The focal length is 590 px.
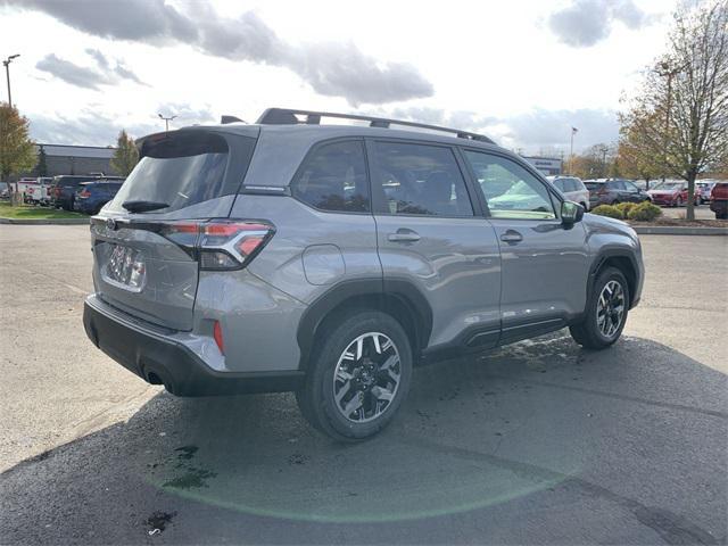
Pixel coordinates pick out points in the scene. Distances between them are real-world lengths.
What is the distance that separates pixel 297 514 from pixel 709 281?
8601 mm

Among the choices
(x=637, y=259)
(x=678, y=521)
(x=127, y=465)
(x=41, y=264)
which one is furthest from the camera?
(x=41, y=264)

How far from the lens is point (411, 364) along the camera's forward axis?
380cm

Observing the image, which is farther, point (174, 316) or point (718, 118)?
point (718, 118)

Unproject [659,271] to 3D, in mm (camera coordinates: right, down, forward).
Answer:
(5163, -30, 10289)

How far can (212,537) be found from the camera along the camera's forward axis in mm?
2686

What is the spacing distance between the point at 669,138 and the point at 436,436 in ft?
61.8

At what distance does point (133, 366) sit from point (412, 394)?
2067 millimetres

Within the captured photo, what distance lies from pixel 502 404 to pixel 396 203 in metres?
1.68

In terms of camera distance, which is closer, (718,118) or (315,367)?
(315,367)

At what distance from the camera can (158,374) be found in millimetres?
3150

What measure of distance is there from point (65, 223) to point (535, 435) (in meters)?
21.3

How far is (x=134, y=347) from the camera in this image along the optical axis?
3.29 meters

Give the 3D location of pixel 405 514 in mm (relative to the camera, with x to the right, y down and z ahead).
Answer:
(202, 1178, 2867)

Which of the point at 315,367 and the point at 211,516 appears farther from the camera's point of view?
the point at 315,367

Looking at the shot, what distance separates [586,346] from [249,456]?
3520 millimetres

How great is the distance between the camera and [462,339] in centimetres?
405

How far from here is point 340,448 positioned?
3.58 m

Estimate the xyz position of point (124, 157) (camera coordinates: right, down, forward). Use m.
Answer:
(-20.69, -9.98, 50.84)

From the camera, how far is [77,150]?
74.3 meters

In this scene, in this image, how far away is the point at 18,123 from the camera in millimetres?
33125

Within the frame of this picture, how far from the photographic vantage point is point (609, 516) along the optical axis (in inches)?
112

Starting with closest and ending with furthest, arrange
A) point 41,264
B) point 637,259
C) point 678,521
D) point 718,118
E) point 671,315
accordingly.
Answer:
point 678,521 < point 637,259 < point 671,315 < point 41,264 < point 718,118
